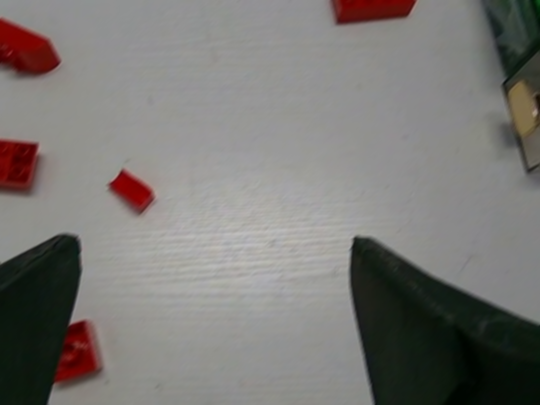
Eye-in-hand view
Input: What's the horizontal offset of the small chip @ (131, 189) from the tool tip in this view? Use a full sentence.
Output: The off-center distance of the small chip @ (131, 189) from the gripper centerline is 6.7 centimetres to the left.
